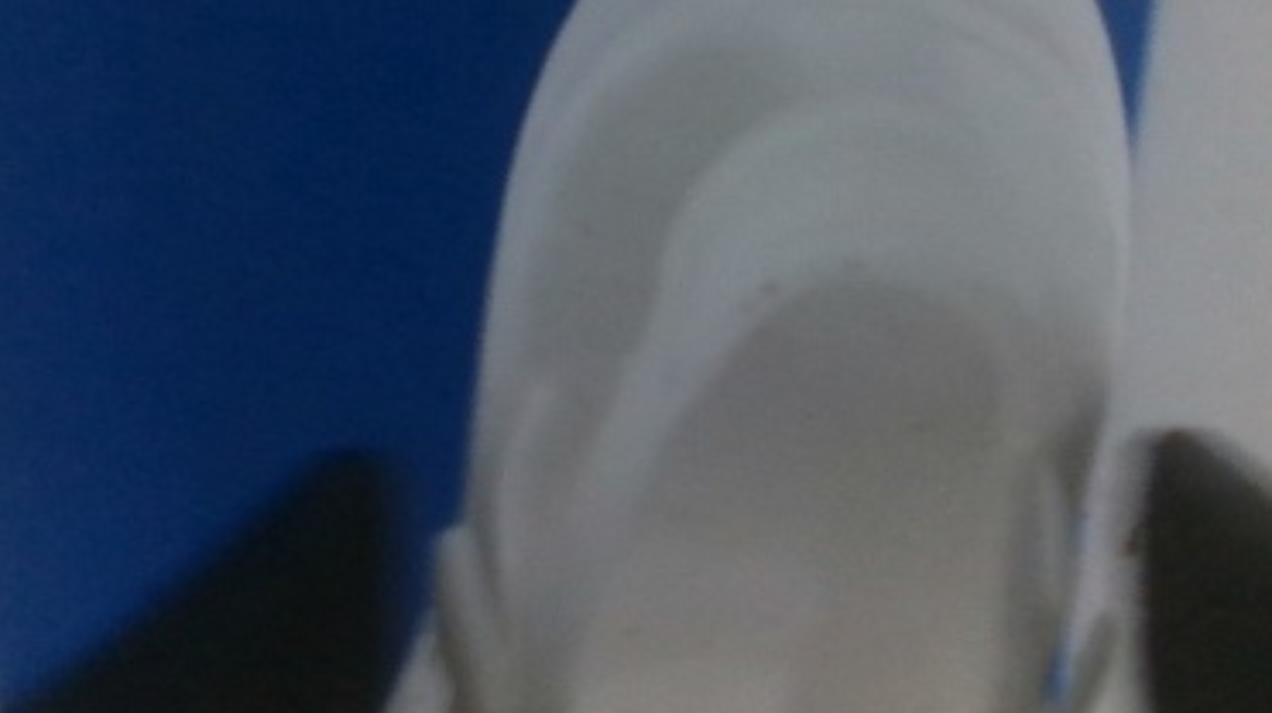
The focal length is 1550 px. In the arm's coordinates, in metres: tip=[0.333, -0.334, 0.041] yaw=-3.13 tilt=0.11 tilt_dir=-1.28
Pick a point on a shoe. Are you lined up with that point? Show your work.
Shoe: pixel (810, 207)
Where the gripper would land: (775, 552)
Offset right in the image ≈ 0.003 m
Offset up in the image ≈ 0.027 m
Image right, in the arm's axes = (cos(yaw), sin(yaw)) = (cos(-3.13), sin(-3.13)) = (-1.000, -0.012)
Image up, in the arm's axes = (-sin(yaw), cos(yaw)) = (0.012, -1.000)
Move = offset right · image right + offset up · image up = 0.003 · (-1.000, -0.012) + 0.027 · (0.012, -1.000) = (-0.003, -0.027) m
Goal = tip + move = (0.333, -0.334) + (-0.003, -0.027) = (0.330, -0.361) m
Length of the move = √((-0.003)² + (-0.027)²) = 0.027 m
Lined up (within 0.02 m)? 0.027 ≥ 0.02, so no
